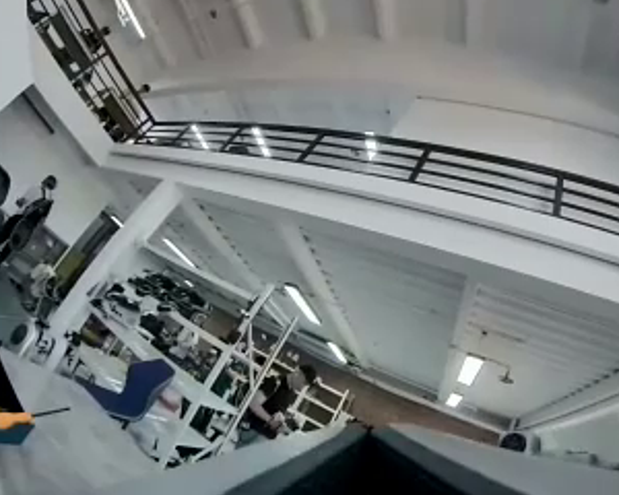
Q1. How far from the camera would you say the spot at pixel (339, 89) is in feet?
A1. 15.7 ft.

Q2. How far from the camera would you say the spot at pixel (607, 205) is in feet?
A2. 6.2 ft.

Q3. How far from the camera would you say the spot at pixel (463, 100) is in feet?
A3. 11.4 ft.

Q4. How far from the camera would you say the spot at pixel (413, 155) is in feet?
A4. 9.6 ft.

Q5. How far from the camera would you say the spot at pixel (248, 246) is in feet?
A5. 16.2 ft.

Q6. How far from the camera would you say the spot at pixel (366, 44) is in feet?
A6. 15.7 ft.

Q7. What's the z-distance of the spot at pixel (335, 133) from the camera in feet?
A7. 11.6 ft.

